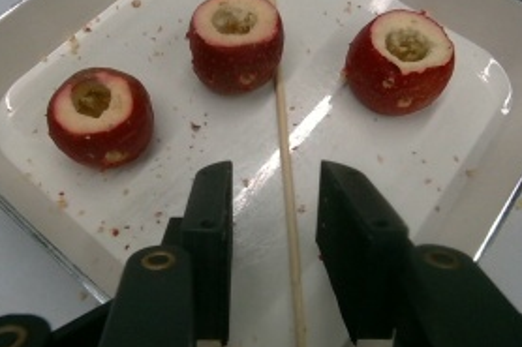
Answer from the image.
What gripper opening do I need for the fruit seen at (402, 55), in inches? Best guess: 1.2 in.
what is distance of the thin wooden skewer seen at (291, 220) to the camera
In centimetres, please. Roughly 11.7 cm.
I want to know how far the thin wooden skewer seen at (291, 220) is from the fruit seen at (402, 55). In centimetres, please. Roughly 6.0 cm.
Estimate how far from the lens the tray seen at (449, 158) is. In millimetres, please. 125 mm.
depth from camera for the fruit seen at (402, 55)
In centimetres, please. I'd estimate 12.2 cm.
